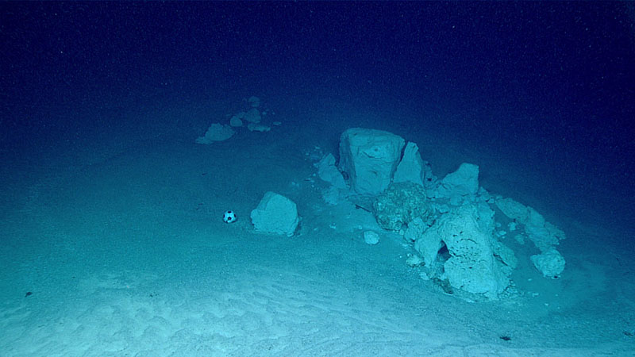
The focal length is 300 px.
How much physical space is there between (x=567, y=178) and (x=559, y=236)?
345 centimetres

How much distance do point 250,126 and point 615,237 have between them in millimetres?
9316

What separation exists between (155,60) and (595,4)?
24.7 metres

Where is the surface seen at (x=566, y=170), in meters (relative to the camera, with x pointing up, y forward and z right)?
(0.25, 8.94, 7.39)

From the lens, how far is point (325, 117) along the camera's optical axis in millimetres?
10211

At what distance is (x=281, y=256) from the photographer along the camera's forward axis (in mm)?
4816

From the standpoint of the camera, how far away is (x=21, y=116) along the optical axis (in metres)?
8.24

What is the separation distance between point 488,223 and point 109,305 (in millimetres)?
6291

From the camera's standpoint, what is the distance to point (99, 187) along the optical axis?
20.3ft

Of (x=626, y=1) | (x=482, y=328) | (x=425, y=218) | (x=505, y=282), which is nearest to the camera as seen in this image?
(x=482, y=328)

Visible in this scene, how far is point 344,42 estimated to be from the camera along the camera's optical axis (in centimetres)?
2125

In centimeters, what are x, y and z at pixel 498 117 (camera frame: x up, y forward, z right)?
(243, 1202, 722)

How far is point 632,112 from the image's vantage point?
13742 mm

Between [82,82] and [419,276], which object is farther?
[82,82]

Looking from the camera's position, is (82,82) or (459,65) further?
(459,65)

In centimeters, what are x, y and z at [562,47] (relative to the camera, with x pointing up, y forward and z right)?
(832, 1905, 1551)

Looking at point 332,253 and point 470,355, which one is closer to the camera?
point 470,355

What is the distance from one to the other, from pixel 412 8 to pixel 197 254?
2740 centimetres

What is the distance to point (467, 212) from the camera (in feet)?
15.1

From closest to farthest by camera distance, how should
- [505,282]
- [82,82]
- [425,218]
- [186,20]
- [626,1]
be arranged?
[505,282] → [425,218] → [82,82] → [626,1] → [186,20]

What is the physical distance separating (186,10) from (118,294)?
19.9 metres

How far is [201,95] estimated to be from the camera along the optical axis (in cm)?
1061

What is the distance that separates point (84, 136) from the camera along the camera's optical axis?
25.8ft
